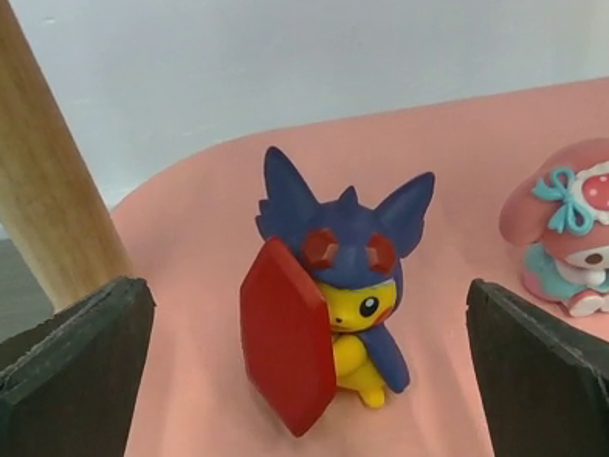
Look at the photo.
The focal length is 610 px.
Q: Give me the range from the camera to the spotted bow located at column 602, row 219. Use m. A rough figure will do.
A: 0.16 m
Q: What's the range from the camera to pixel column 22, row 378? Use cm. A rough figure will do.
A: 9 cm
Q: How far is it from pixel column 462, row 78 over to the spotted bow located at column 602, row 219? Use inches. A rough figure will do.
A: 17 in
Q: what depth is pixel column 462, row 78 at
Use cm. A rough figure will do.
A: 56 cm
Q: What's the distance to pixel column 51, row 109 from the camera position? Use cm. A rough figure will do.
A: 17 cm
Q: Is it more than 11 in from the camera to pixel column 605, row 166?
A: no
